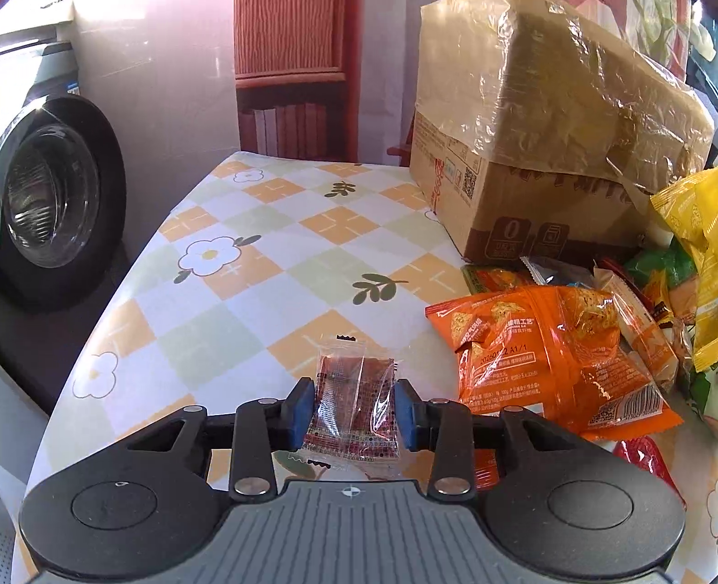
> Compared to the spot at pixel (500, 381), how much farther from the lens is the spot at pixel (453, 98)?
around 11.3 cm
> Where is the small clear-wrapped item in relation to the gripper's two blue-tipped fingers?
It is between the two blue fingertips.
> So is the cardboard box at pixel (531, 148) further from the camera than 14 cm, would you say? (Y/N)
Y
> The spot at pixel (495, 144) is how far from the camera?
around 20.8 cm
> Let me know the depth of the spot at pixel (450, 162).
around 28.9 cm
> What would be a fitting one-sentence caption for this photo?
A robotic gripper holds a small clear-wrapped item over a patterned tablecloth beside a pile of packets and a cardboard box.
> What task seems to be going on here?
Picking up or placing a small wrapped snack
